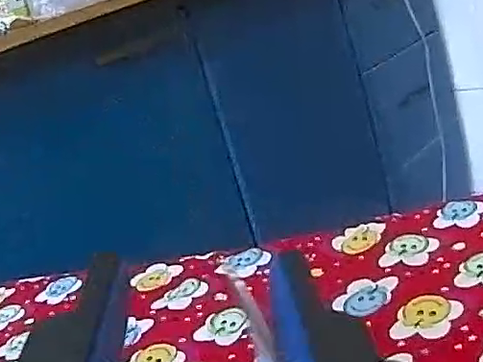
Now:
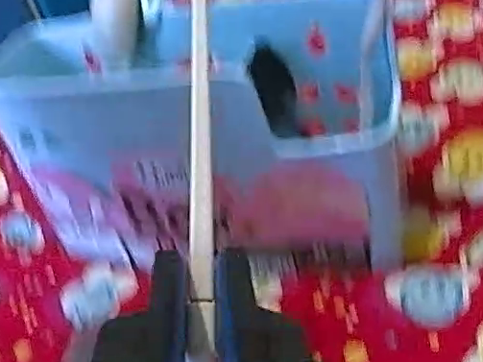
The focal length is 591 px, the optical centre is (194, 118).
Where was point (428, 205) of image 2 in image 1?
out of view
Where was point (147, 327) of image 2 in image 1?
on the gripper
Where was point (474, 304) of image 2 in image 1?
out of view
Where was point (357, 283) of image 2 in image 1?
out of view
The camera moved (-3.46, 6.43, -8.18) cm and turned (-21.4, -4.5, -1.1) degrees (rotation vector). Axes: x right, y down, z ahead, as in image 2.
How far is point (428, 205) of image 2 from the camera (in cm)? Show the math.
In image 1: out of view, so can't triangulate
Depth ≈ 28.0 cm
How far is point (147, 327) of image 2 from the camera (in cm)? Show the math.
In image 1: it moves with the camera, so can't triangulate
Depth ≈ 9.2 cm
